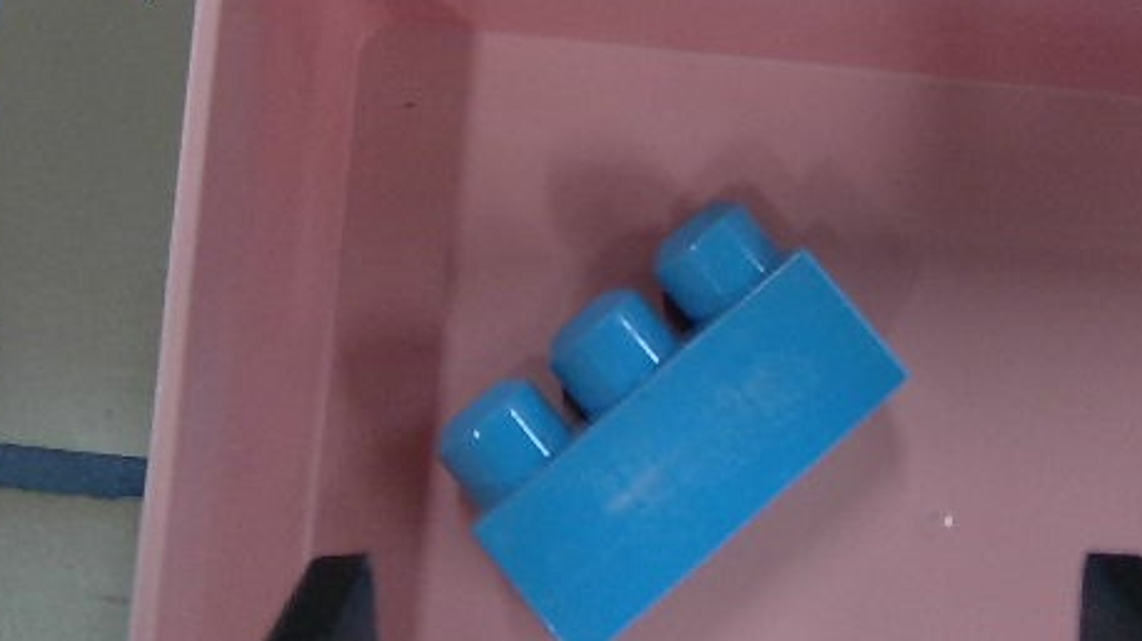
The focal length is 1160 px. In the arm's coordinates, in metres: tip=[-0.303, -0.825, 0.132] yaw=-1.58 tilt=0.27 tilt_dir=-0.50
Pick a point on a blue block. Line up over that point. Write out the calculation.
Blue block: at (669, 447)
Spot straight below the gripper: (656, 472)
Gap right in the picture ~ 0.003 m
Gap up in the picture ~ 0.005 m
Picture right, in the arm's axes = (cos(yaw), sin(yaw)) = (cos(-1.58), sin(-1.58)) = (-0.009, -1.000)
Picture up, in the arm's axes = (-sin(yaw), cos(yaw)) = (1.000, -0.009)
Move = gap right * picture right + gap up * picture up = 0.003 * (-0.009, -1.000) + 0.005 * (1.000, -0.009) = (0.005, -0.003) m
Target = tip + move = (-0.303, -0.825) + (0.005, -0.003) = (-0.298, -0.828) m
Length of the move = sqrt(0.005**2 + (-0.003)**2) = 0.006 m
Already lined up (within 0.02 m)? 0.006 < 0.02, so yes
